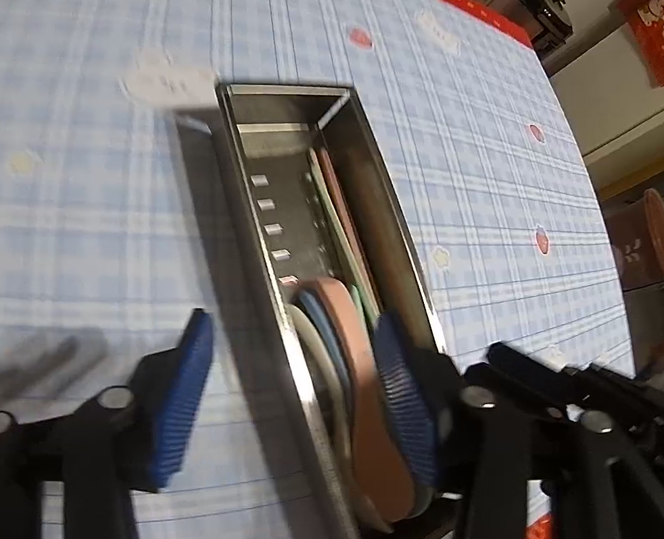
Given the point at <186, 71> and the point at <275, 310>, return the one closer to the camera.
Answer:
the point at <275, 310>
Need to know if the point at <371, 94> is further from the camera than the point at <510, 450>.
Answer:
yep
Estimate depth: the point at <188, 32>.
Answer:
0.248 meters
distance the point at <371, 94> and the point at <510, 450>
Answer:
0.311 meters
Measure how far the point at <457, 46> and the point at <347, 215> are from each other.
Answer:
0.311 meters
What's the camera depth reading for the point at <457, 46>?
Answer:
0.426 meters
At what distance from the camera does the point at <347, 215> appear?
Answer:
0.265 meters
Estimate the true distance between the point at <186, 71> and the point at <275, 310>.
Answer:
0.172 meters
